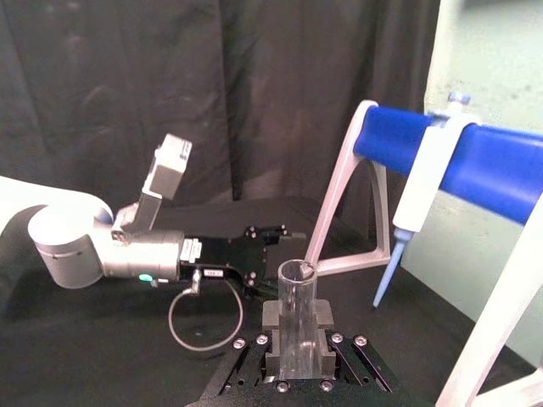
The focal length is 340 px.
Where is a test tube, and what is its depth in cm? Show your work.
Pixel: (297, 275)
Edge pixels: (279, 319), (316, 319)
Span in the image = 316 - 279 = 37 px
Actual span ≈ 1.5 cm
Depth = focal length * actual span / span in the image = 340 * 1.5 / 37 = 13.8 cm
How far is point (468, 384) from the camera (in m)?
0.28
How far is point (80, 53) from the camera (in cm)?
62.3
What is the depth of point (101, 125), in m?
0.68
